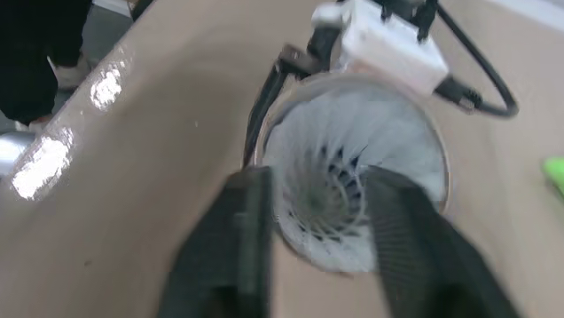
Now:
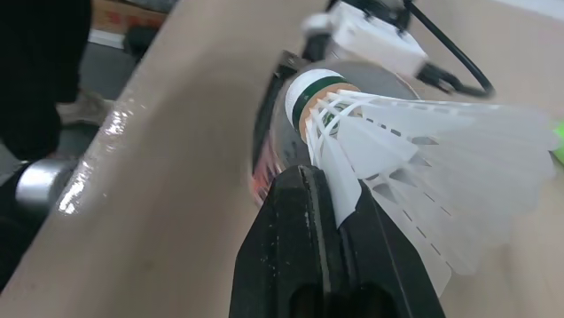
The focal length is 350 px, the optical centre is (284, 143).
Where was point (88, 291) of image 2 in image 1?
[25, 288]
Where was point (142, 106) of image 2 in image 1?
[123, 84]
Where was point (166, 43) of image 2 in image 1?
[160, 19]
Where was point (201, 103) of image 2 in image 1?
[188, 89]
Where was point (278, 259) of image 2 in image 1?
on the gripper
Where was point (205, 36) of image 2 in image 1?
[204, 16]
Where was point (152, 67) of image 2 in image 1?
[141, 43]
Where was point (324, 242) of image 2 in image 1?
on the gripper
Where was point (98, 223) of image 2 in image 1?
[52, 211]
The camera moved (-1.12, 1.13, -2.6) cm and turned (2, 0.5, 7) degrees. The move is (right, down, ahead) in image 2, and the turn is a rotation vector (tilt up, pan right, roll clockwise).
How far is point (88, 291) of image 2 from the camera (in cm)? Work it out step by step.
In image 1: (25, 288)
Lens distortion: small
Without the rotation = (25, 288) rotated by (-2, -0.5, -7) degrees = (37, 335)
Parallax in x = 37 − 88 = -51 px
Pixels from centre = 37 − 284 = -247 px
Depth = (focal length × move right − pixels from centre × move ahead) / parallax = (350 × (-1.12) − (-247) × (-2.6)) / (-51) = (-392 − 642.2) / (-51) = -1034.2 / (-51) = 20.3 cm
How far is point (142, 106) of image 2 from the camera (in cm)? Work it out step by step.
In image 1: (123, 84)
Lens distortion: small
Without the rotation = (123, 84) rotated by (-2, -0.5, -7) degrees = (115, 116)
Parallax in x = 115 − 142 = -27 px
Pixels from centre = 115 − 284 = -169 px
Depth = (focal length × move right − pixels from centre × move ahead) / parallax = (350 × (-1.12) − (-169) × (-2.6)) / (-27) = (-392 − 439.4) / (-27) = -831.4 / (-27) = 30.8 cm
